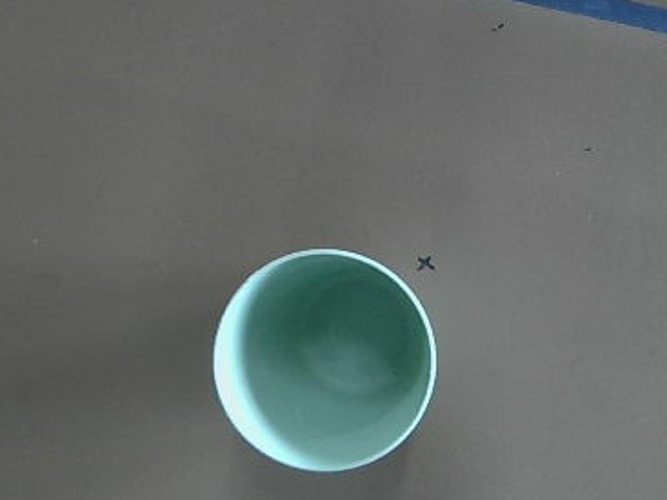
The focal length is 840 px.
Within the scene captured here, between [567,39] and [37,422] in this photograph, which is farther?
[37,422]

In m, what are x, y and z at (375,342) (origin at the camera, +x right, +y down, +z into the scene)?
(0.018, 0.040, 0.364)

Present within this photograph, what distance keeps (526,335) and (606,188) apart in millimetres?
72

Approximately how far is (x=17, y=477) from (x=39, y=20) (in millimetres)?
207

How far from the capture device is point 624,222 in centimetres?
34.7

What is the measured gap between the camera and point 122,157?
0.39 m

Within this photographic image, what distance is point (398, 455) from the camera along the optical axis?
36.7 centimetres

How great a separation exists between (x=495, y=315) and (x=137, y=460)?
174 millimetres

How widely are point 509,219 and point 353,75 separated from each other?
92mm

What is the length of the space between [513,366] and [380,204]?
9.1cm

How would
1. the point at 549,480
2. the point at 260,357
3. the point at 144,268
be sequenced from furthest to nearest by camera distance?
1. the point at 144,268
2. the point at 549,480
3. the point at 260,357

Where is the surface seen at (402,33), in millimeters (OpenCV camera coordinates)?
(30, -94, 362)

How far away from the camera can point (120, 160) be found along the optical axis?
386 mm

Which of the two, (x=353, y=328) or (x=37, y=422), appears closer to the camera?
(x=353, y=328)

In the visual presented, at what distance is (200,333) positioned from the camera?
1.252 ft

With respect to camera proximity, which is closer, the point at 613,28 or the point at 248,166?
the point at 613,28

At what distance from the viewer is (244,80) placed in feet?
1.23

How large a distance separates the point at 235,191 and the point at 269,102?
0.04 metres

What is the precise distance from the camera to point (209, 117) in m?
0.38

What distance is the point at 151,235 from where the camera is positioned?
1.262 ft

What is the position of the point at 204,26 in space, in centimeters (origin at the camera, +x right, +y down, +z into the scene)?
(-5.6, -9.9, 37.7)

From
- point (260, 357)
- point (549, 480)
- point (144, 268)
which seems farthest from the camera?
point (144, 268)

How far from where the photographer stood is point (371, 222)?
367mm
